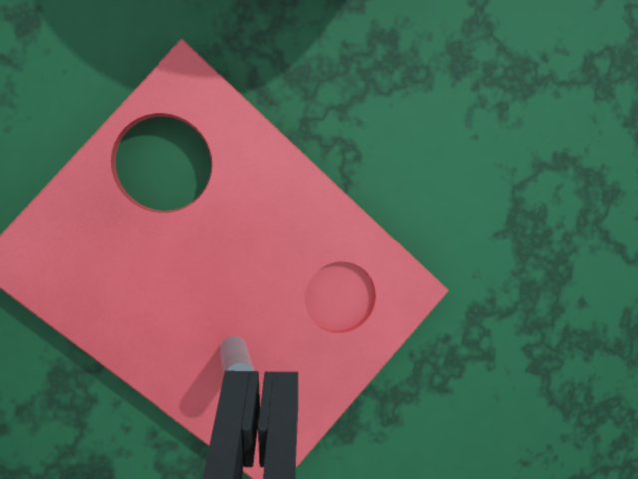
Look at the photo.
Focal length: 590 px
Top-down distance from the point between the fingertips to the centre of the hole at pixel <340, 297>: 39 millimetres
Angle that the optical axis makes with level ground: 76°
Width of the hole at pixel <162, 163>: 33 millimetres
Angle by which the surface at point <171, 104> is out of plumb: 90°
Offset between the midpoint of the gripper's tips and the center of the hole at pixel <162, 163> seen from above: 52 millimetres
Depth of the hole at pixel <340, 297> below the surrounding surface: 4 millimetres
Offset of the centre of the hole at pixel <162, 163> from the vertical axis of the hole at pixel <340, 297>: 79 millimetres
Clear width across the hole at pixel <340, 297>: 27 millimetres
